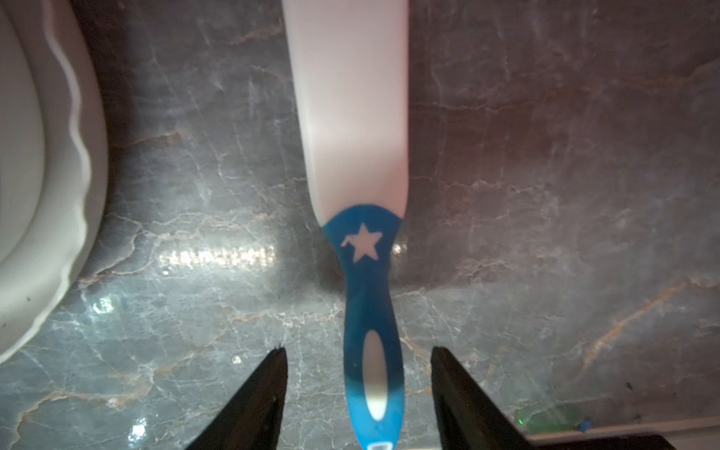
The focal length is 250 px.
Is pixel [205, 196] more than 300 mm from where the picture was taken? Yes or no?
No.
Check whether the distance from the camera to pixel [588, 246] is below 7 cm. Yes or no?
No.
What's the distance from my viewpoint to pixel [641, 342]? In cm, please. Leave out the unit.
16.0
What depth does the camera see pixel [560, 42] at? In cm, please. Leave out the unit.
10.6
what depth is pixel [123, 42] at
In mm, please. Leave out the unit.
91
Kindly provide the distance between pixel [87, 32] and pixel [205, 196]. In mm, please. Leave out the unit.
63
